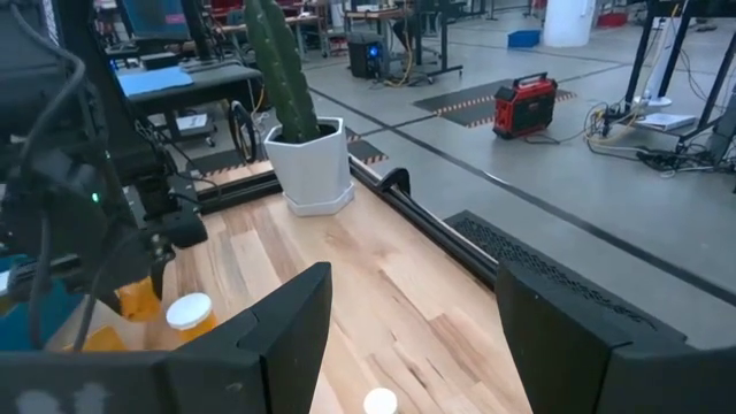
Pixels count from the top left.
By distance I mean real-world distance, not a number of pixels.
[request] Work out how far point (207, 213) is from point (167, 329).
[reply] 0.295 metres
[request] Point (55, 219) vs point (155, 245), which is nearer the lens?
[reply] point (55, 219)
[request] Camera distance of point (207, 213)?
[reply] 0.716 metres
